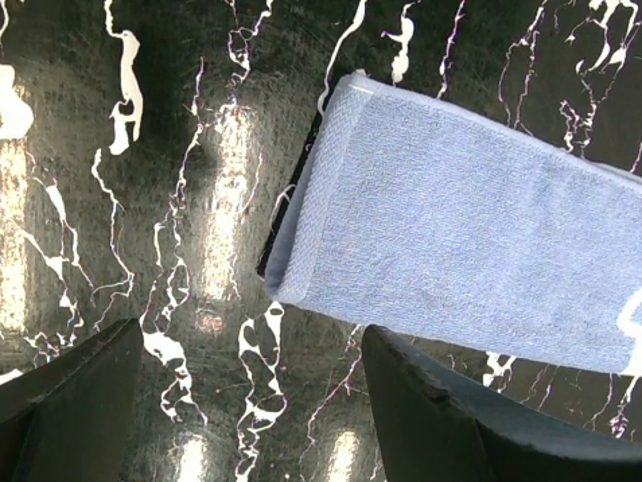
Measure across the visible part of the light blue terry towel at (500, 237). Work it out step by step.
Actual span: about 12.6 cm
Endpoints: (469, 346), (530, 137)
Apparent span = sqrt((530 - 469)^2 + (346 - 137)^2) = 218 px
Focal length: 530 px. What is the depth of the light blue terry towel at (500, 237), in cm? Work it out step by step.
Distance = focal length * actual span / apparent span = 530 * 12.6 / 218 = 30.6 cm
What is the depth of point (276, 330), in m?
0.294
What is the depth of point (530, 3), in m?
0.256
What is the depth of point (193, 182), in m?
0.251
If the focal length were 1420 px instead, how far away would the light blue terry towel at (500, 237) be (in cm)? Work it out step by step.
Distance = focal length * actual span / apparent span = 1420 * 12.6 / 218 = 82.1 cm
